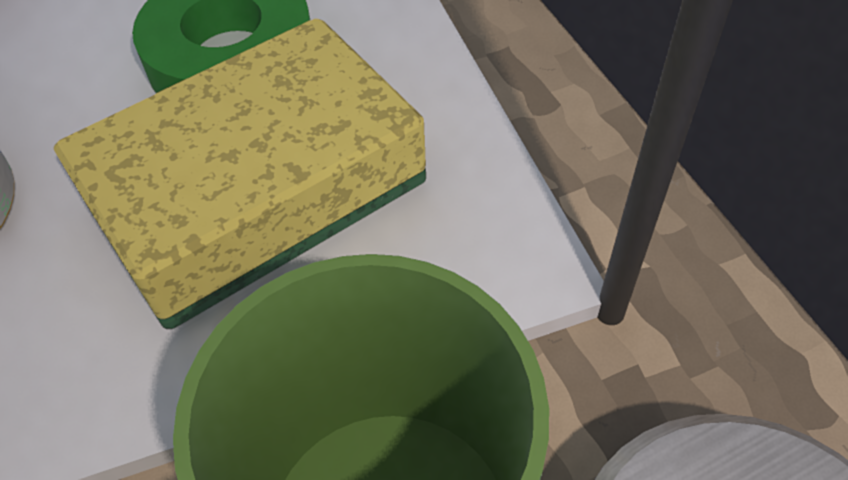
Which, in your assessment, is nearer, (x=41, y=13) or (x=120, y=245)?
(x=120, y=245)

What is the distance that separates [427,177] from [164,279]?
0.330 feet

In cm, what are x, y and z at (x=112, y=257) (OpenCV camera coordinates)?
(-10.6, 0.6, 27.5)

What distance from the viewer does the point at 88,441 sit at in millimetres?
236

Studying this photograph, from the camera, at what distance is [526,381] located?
16.2cm

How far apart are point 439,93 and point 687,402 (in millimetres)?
148

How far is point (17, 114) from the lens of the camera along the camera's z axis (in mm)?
316

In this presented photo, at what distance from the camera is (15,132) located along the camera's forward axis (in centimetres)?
31.1

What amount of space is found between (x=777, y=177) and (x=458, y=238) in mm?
426

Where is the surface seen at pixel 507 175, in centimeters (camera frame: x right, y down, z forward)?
(3.0, -2.3, 29.1)

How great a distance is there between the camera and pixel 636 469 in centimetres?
20.0

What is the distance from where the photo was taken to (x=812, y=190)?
581 millimetres

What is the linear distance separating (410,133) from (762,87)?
16.57 inches

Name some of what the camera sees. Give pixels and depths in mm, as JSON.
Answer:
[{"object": "sponge", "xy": [245, 167], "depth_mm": 254}]

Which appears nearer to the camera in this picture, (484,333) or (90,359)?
(484,333)

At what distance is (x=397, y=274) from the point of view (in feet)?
0.587

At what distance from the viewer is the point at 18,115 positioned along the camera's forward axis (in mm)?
316

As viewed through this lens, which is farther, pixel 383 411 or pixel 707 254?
pixel 707 254
